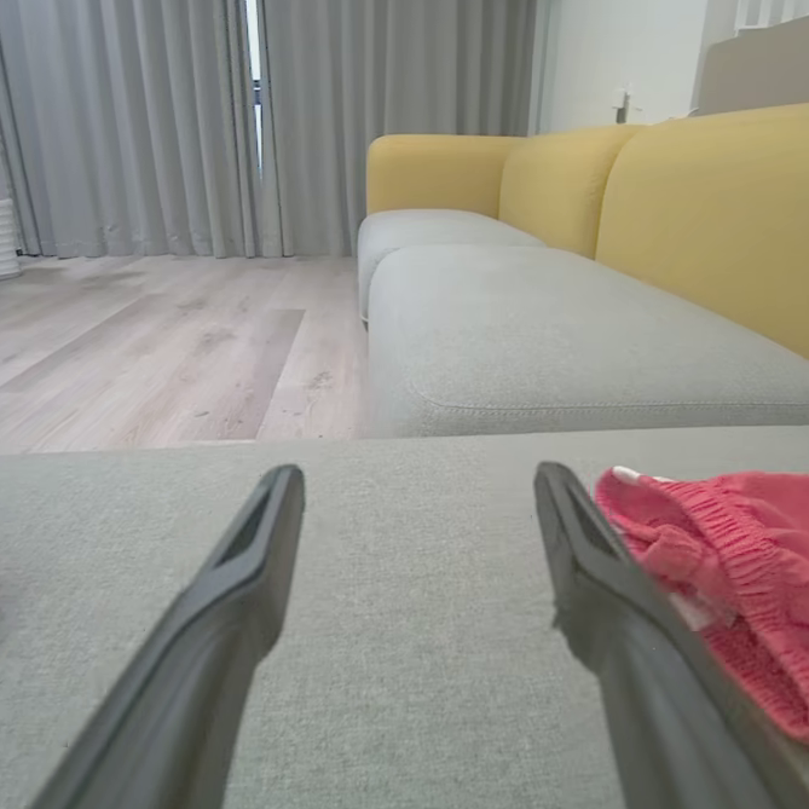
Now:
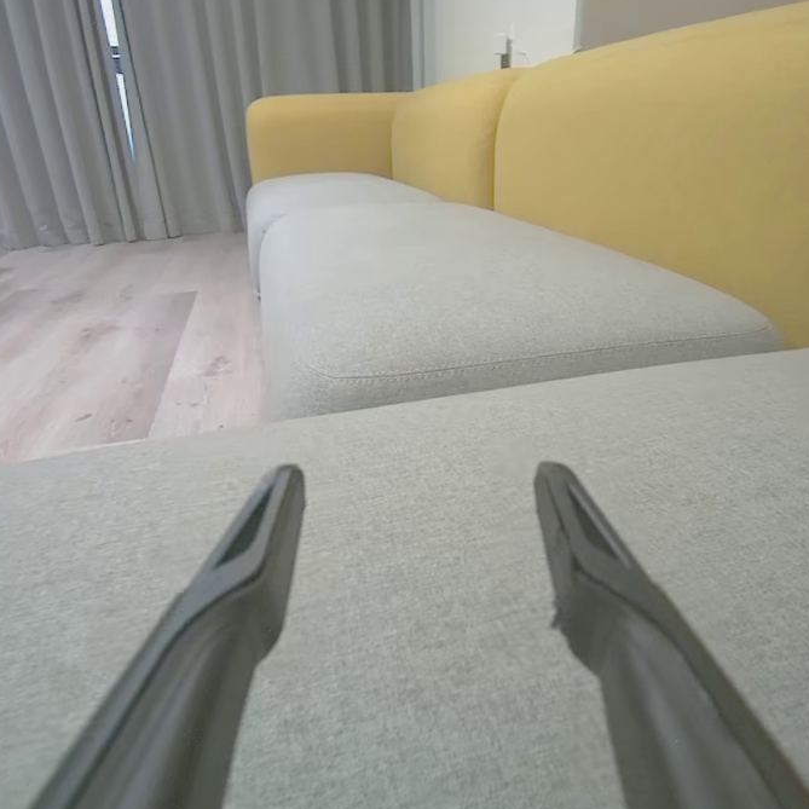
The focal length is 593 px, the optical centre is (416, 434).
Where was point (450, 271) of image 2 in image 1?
[550, 319]
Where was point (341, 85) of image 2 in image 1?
[459, 124]
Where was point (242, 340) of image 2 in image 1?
[344, 359]
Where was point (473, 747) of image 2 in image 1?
[549, 681]
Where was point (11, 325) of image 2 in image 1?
[142, 325]
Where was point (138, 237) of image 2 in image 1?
[256, 254]
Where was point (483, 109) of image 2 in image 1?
[595, 163]
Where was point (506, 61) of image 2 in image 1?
[622, 115]
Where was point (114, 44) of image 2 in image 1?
[256, 77]
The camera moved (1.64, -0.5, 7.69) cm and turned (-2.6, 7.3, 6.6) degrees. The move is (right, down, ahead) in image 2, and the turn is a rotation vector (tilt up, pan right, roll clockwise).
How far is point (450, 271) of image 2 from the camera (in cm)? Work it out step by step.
Match in image 1: (550, 319)
Lens distortion: small
Corrected for the turn = (550, 319) rotated by (2.6, -7.3, -6.6) degrees = (458, 283)
Disparity in y = 283 - 271 = 12 px
Pixels from centre = 283 - 434 = -151 px
Depth = (focal length × move down - pixels from centre × move ahead) / disparity = (593 × (-0.5) - (-151) × 7.69) / 12 = (-296.5 - (-1161.19)) / 12 = 864.69 / 12 = 72.1 cm
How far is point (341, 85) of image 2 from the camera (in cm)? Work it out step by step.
Match in image 1: (459, 124)
Lens distortion: small
Corrected for the turn = (459, 124) rotated by (2.6, -7.3, -6.6) degrees = (345, 89)
Disparity in x = 345 - 341 = 4 px, too small to triangulate
Depth ≈ 317.1 cm
